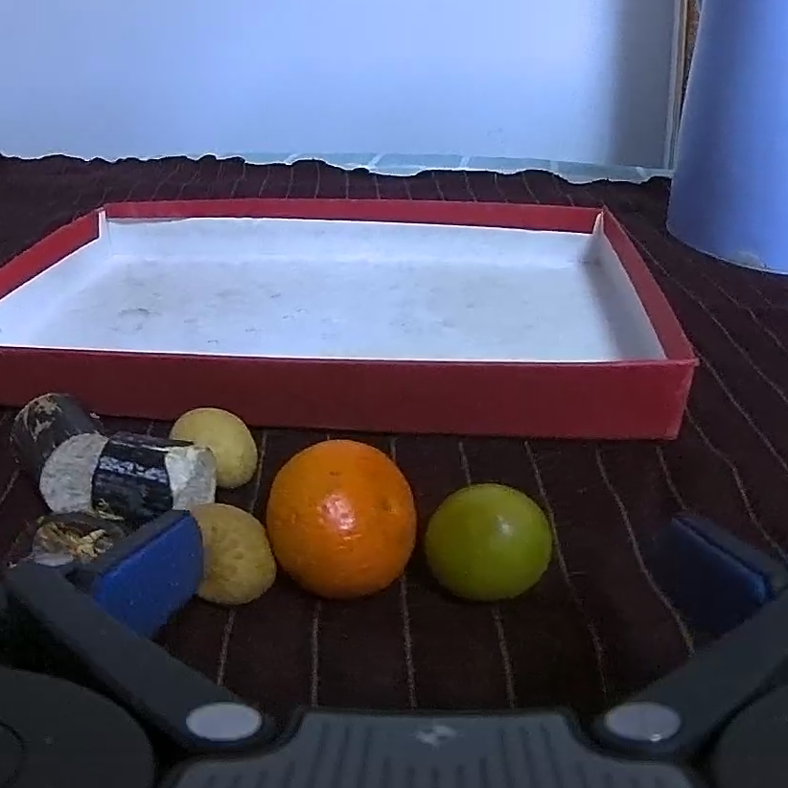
est. distance the green lime near <487, 537> to the shallow red box near <327, 312> (cm) = 20.4
the green lime near <487, 537> width (real) (cm) = 3.4
nearer of the green lime near <487, 537> and the blue kettle = green lime
